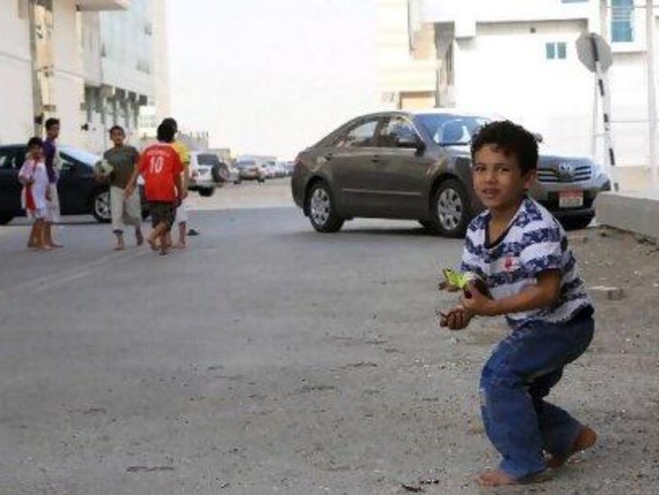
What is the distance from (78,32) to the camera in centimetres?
7263

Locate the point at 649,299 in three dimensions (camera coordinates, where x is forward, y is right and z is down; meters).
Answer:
(9.86, 2.22, 0.36)

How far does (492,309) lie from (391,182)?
13.4 metres

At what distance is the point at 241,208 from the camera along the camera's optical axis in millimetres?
30077

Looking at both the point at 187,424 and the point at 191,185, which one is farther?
the point at 191,185

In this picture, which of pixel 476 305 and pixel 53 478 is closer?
pixel 476 305

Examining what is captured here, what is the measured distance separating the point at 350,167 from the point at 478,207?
8.54 ft

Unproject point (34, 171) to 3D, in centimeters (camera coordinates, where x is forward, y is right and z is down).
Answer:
(1756, -366, -94)

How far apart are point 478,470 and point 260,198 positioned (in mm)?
33462

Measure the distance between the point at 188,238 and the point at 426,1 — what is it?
3630cm

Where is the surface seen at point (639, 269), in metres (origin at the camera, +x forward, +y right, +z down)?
(11.83, 2.58, 0.18)

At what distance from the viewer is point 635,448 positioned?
5.13 metres

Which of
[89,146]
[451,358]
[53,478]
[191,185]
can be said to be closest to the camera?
[53,478]

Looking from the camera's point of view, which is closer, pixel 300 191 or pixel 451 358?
pixel 451 358

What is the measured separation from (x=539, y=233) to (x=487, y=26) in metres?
50.3

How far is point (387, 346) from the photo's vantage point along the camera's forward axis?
8.14 m

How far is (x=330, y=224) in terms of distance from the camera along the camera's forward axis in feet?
61.7

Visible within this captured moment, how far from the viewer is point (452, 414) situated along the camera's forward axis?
235 inches

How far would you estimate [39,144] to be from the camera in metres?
17.7

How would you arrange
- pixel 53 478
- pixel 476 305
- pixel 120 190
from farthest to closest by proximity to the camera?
1. pixel 120 190
2. pixel 53 478
3. pixel 476 305

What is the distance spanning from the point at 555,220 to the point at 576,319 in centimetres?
36

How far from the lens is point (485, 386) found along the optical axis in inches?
182

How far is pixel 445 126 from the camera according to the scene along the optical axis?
17.6 m
